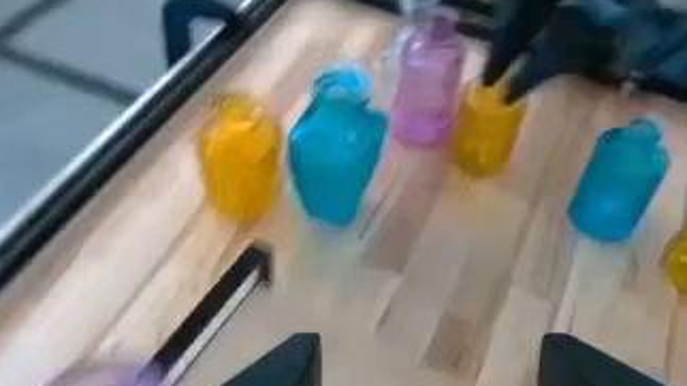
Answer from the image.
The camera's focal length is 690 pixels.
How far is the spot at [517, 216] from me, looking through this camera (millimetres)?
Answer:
About 637 millimetres.
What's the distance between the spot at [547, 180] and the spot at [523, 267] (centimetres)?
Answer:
Close to 12.0 centimetres.
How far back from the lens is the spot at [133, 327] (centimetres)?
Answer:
52.8 centimetres or so.
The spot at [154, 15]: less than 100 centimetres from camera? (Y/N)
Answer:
N
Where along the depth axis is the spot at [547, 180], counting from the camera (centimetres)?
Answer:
It's 67.3 centimetres away.
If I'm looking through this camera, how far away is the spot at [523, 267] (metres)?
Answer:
The camera is 0.592 metres from the spot at [523, 267].
